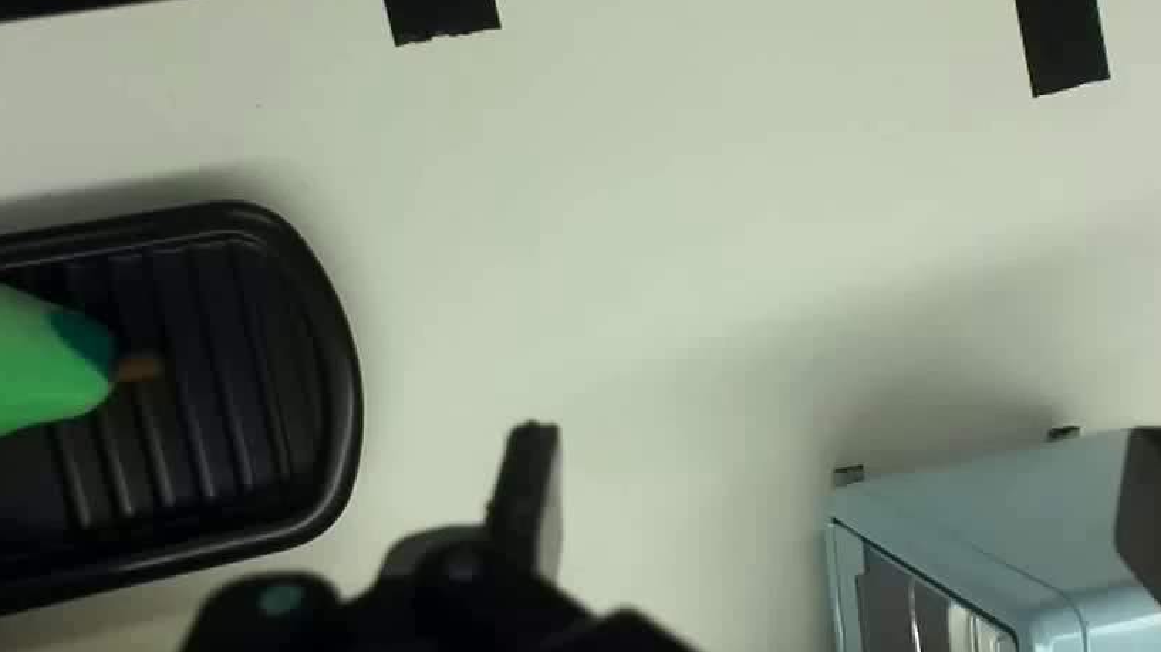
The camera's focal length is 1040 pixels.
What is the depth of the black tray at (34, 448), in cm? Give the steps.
True size ≈ 15.2 cm
Edges: (1, 237), (58, 599)
Apparent size = √((58 − 1)² + (599 − 237)²) = 366 px
Distance from the camera = focal length × true size / apparent size = 1040 × 15.2 / 366 = 43.2 cm
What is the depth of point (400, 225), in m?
0.48
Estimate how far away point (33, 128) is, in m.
0.44
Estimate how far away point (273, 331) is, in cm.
46.7
